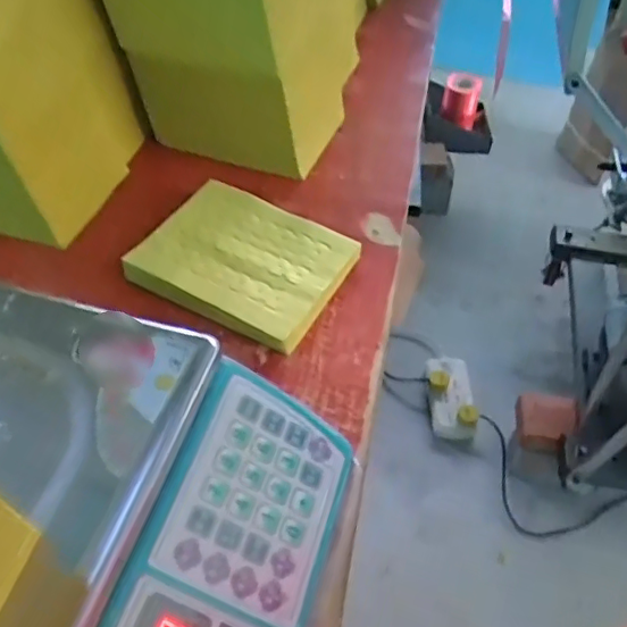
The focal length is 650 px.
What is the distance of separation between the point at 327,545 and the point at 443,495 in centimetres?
100.0

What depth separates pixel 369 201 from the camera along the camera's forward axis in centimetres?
61.1

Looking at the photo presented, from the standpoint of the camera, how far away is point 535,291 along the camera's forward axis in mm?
1714

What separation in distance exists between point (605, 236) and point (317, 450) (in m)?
1.353

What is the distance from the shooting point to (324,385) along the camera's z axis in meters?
0.478

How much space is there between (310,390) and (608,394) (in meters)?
0.877

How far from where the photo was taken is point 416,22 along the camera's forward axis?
2.589 ft

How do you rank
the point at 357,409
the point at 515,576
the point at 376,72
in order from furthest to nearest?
the point at 515,576
the point at 376,72
the point at 357,409

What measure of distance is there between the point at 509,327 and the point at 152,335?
139.9cm

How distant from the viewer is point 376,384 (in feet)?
1.561

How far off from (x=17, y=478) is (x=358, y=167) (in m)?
0.428

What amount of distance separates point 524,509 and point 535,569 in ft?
0.415

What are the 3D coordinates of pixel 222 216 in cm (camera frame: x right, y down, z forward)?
(-7.9, -8.4, 55.9)

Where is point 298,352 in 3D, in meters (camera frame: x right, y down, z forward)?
(-0.012, 0.030, 0.493)

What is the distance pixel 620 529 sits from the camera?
1.329 metres

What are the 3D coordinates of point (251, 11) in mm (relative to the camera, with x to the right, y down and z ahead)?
(-47, -227, 487)

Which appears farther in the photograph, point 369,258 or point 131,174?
point 131,174

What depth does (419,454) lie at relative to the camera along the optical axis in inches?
53.85

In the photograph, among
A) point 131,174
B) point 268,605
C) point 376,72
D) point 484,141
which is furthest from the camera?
point 484,141

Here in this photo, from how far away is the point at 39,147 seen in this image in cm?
52.0

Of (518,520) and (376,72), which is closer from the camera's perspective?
(376,72)

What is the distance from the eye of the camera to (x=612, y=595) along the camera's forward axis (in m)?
1.233

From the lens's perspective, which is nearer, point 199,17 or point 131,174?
point 199,17
